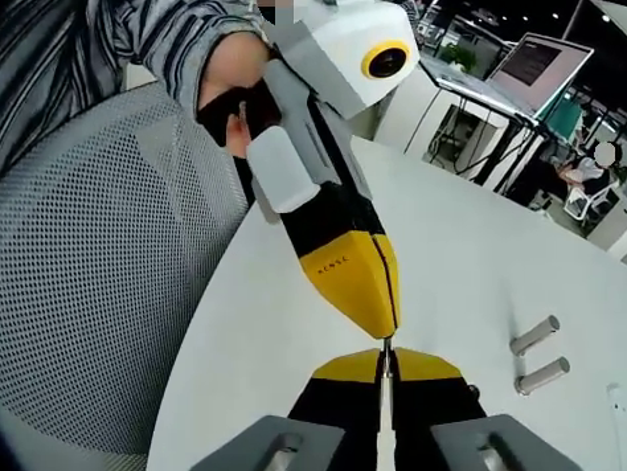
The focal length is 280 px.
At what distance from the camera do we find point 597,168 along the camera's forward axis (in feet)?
4.374

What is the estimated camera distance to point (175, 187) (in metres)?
0.234

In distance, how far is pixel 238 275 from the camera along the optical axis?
258 mm

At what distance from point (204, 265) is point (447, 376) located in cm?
25.4

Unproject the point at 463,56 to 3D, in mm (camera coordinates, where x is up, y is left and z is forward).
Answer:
(2200, -1701, 2526)

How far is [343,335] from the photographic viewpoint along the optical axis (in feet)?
0.780

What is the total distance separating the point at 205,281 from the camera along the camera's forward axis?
27.5 cm

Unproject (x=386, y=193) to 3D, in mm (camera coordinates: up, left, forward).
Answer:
(62, -108, 402)

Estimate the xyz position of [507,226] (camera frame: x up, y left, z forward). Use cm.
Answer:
(1.4, -35.3, 42.7)

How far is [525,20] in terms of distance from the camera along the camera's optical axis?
97.69 inches

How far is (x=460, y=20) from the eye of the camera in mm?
3054

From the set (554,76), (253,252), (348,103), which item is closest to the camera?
(348,103)

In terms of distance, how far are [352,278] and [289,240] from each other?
19.9 cm

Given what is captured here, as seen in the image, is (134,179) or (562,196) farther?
(562,196)

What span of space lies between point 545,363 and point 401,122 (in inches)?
75.66

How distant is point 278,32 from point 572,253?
27.14 inches

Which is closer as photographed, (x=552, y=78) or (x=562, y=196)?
(x=552, y=78)

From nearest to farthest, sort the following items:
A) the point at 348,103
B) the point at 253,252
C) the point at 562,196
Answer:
the point at 348,103 → the point at 253,252 → the point at 562,196

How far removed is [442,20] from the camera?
3.171m

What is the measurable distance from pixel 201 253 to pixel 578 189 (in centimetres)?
252.3

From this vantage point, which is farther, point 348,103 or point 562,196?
point 562,196

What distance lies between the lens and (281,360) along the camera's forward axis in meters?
0.211

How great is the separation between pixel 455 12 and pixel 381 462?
5176 mm
